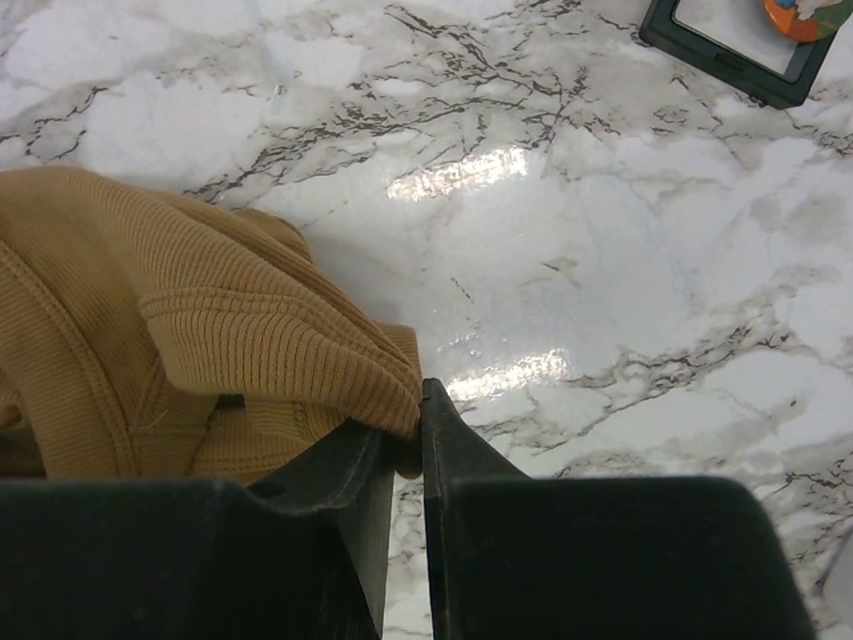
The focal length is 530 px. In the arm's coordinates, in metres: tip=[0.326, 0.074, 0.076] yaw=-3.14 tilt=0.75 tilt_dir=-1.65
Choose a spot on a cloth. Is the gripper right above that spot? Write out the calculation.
Cloth: pixel (173, 263)
Where the gripper would land: (408, 392)
Offset right in the picture ≈ -0.064 m
Offset up in the picture ≈ 0.037 m
Picture right, in the arm's axes = (cos(yaw), sin(yaw)) = (cos(-3.14), sin(-3.14)) = (-1.000, -0.002)
Picture up, in the arm's axes = (-sin(yaw), cos(yaw)) = (0.002, -1.000)
Move = offset right × picture right + offset up × picture up = -0.064 × (-1.000, -0.002) + 0.037 × (0.002, -1.000) = (0.064, -0.037) m
Target = tip + move = (0.326, 0.074) + (0.064, -0.037) = (0.390, 0.037) m
Distance to move = √(0.064² + (-0.037)²) = 0.074 m
Lined up (within 0.02 m)? 0.074 ≥ 0.02, so no
